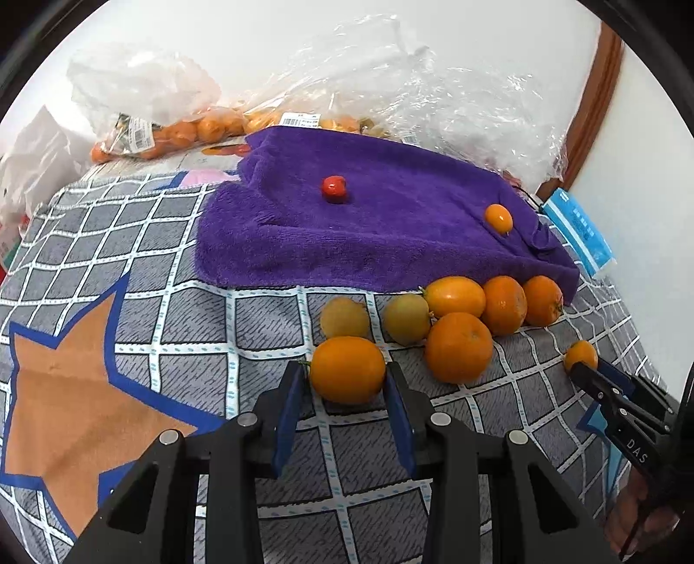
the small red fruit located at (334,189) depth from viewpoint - 205 millimetres
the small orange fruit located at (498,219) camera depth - 245 millimetres
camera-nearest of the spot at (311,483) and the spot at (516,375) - the spot at (311,483)
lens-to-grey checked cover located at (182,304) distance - 127 millimetres
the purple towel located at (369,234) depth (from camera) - 145 millimetres
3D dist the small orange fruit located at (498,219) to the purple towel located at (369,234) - 191 millimetres
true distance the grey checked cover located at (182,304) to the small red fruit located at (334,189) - 146 millimetres
